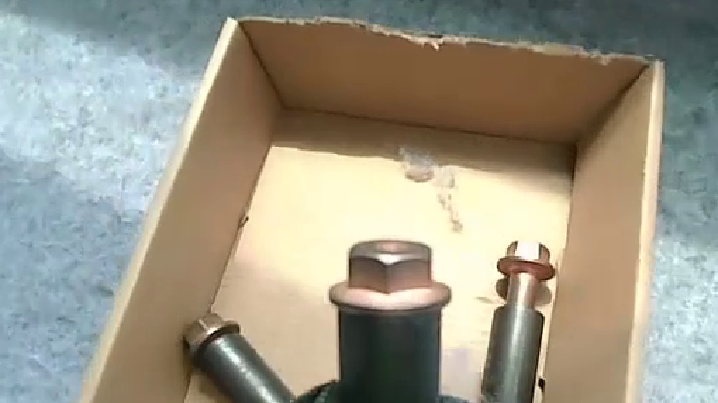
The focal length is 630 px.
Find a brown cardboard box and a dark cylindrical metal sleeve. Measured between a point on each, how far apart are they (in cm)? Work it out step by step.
Brown cardboard box: pixel (334, 134), depth ≈ 26.4 cm
Dark cylindrical metal sleeve: pixel (515, 334), depth ≈ 21.1 cm
Difference in the image plane ≈ 10.5 cm
Depth difference = 26.4 − 21.1 = 5.3 cm
Distance = √(difference in the image plane² + depth difference²) = √(10.5² + 5.3²) = 11.8 cm
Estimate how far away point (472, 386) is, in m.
0.221
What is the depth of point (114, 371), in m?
0.186
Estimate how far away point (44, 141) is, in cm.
28.0
